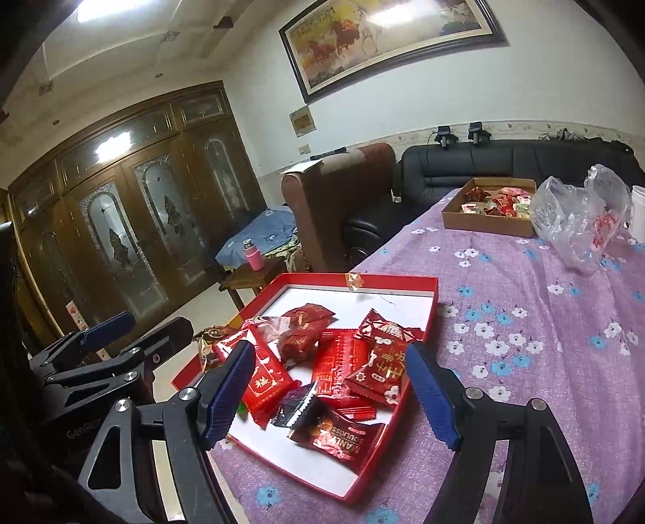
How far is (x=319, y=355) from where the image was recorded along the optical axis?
0.802ft

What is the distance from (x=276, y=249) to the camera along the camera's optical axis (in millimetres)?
1831

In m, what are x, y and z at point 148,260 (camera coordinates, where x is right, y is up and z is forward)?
(-2.077, 0.198, 2.312)

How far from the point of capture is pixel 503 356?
7.72 inches

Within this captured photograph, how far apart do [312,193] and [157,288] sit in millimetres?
2309

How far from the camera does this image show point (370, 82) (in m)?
1.51

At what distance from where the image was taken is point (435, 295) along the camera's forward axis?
26.6 cm

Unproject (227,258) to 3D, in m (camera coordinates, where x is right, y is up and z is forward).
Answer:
(-0.993, 0.188, 2.296)

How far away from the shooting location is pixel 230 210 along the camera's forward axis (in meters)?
2.99

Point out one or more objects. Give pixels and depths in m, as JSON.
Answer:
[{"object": "purple flowered cloth", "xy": [524, 322], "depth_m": 0.215}]

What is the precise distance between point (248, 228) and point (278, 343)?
2580 millimetres

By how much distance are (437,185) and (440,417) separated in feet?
5.36

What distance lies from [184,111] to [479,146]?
10.632 feet

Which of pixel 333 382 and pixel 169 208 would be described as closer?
pixel 333 382

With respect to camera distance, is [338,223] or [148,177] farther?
[148,177]

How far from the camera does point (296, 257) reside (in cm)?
162.8

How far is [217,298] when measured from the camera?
8.105 ft

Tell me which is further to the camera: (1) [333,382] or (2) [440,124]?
(2) [440,124]
